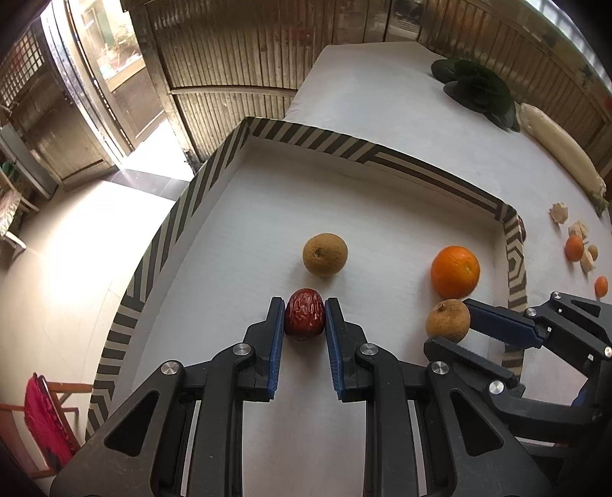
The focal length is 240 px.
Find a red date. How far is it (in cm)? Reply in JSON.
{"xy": [304, 315], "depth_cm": 11.0}
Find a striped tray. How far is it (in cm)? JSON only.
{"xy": [421, 163], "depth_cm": 13.7}
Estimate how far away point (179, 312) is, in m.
0.127
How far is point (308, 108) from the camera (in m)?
0.227
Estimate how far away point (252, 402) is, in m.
0.108
